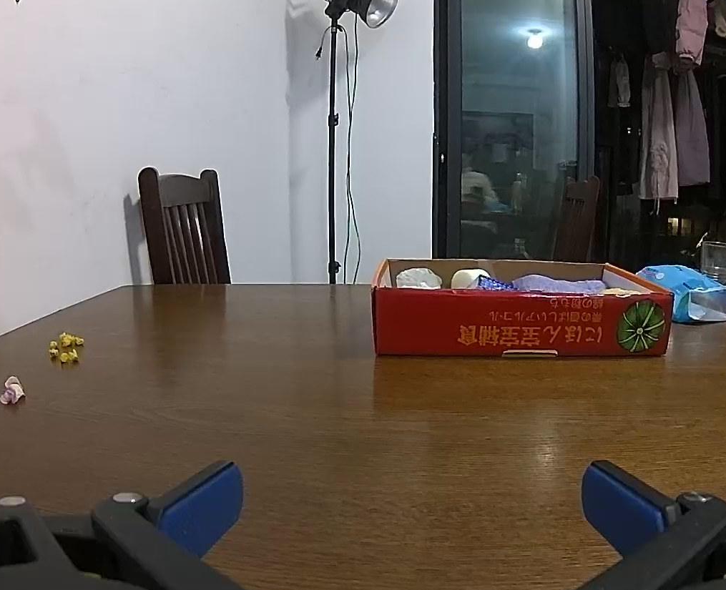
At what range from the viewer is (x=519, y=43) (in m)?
2.067

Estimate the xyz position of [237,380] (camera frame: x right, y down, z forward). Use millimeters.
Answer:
(-119, 78, 488)

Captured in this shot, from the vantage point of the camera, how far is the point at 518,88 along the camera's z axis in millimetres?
2117

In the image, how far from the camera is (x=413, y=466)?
0.328 m

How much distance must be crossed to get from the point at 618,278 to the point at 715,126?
3094 millimetres

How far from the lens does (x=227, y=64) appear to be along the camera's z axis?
1.467 metres

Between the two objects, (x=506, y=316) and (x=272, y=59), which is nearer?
(x=506, y=316)

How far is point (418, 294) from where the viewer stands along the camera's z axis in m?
0.527

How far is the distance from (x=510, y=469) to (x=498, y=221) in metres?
2.050

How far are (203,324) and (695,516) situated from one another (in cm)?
67.7

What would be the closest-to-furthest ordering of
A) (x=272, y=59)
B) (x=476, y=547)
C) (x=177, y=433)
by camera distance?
(x=476, y=547) → (x=177, y=433) → (x=272, y=59)

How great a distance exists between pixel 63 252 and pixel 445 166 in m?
1.653

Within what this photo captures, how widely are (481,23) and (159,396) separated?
2159 millimetres

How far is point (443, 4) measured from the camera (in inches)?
79.52

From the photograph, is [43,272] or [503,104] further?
[503,104]

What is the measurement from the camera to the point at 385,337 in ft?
1.775

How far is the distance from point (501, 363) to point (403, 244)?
1.678 m

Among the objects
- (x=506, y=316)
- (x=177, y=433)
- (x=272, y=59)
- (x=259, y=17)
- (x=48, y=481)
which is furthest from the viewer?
(x=272, y=59)

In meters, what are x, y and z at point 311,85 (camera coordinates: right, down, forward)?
(-0.223, -0.861, 2.080)

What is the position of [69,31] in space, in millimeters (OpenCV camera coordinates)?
(-522, -466, 751)

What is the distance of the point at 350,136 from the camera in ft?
6.801

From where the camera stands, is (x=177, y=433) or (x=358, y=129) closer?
(x=177, y=433)

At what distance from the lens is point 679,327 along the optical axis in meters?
0.639
